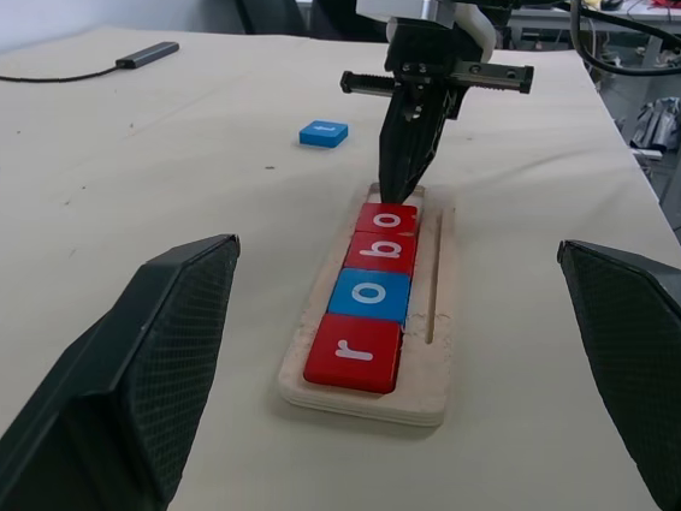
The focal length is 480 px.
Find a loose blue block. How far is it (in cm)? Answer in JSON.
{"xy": [324, 135], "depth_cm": 40.4}
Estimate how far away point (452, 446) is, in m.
0.171
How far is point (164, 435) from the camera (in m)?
0.067
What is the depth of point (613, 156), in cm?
39.8
